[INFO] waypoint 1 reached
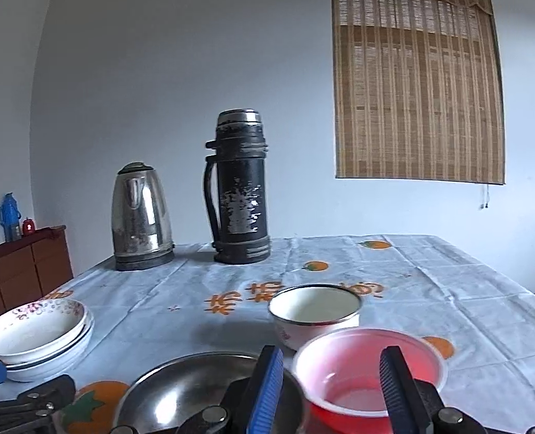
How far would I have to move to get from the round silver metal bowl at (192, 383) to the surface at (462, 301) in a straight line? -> 0.40 m
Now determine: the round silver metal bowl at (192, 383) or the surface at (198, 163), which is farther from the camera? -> the surface at (198, 163)
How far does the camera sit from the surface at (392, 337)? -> 0.25 m
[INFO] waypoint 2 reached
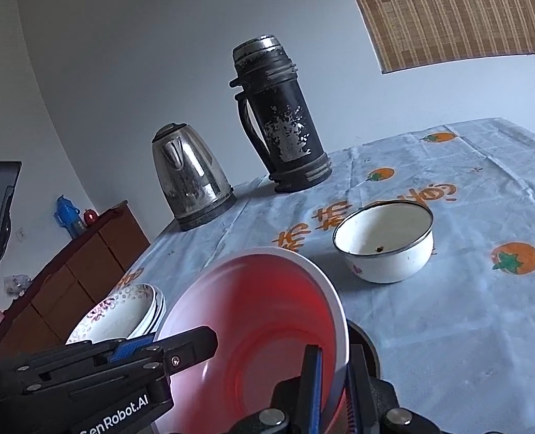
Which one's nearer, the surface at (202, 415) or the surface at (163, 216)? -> the surface at (202, 415)
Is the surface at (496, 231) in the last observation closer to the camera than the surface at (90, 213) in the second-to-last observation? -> yes
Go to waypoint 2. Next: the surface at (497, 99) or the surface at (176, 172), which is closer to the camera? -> the surface at (176, 172)
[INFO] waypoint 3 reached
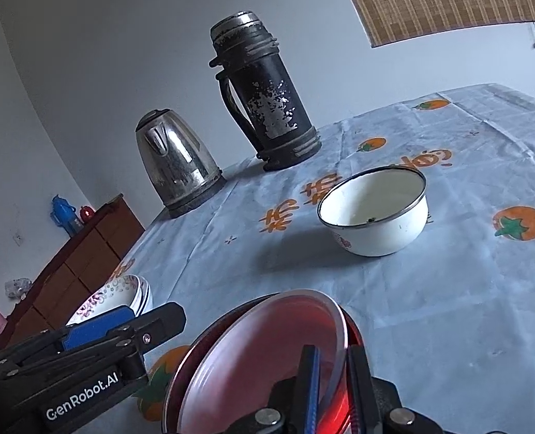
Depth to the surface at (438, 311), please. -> 0.19 m
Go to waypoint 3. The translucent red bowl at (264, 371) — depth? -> 0.17 m
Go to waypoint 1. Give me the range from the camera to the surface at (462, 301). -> 0.40 m
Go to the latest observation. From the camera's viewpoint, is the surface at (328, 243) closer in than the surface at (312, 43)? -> yes
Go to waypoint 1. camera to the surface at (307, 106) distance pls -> 1.88 m
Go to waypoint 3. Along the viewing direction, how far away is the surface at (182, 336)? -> 0.32 m
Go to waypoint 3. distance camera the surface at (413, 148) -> 0.45 m
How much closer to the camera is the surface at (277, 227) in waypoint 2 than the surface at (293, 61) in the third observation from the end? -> 1.31 m
